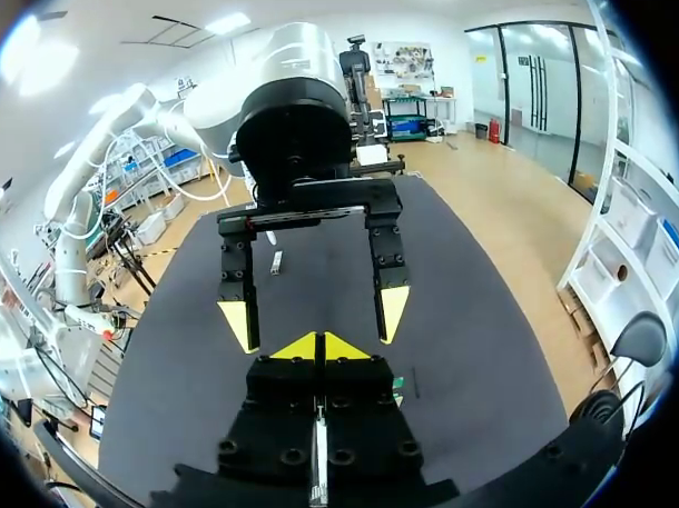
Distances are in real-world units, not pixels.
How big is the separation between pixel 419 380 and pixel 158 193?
206.48 inches

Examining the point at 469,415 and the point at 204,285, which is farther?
the point at 204,285

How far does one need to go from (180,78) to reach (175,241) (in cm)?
304.8

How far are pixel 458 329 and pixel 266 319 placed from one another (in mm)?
267

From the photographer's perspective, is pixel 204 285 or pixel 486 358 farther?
pixel 204 285

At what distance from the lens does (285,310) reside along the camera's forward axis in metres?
0.333

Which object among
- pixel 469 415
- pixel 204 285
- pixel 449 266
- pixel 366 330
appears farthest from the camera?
pixel 204 285

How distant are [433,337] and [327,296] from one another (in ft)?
0.531

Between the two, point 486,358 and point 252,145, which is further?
point 486,358

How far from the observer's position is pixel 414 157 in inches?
107.41

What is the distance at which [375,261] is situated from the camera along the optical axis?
0.508 feet

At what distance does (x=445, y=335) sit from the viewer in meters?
0.263

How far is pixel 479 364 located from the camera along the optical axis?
222 mm

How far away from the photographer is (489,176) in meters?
2.136

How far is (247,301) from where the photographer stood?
0.482 ft

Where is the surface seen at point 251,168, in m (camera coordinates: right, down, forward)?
(-0.055, -0.054, 0.134)

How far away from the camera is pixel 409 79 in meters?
3.018

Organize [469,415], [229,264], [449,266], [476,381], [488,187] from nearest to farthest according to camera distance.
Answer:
1. [229,264]
2. [469,415]
3. [476,381]
4. [449,266]
5. [488,187]

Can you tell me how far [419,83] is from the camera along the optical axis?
3.076 metres

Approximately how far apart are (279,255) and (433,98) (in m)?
4.130

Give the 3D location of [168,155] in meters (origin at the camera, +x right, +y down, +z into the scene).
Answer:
(-3.246, -1.903, 3.321)

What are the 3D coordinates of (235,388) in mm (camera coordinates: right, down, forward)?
(-130, 173, 242)

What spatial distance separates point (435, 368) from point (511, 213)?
1984 mm
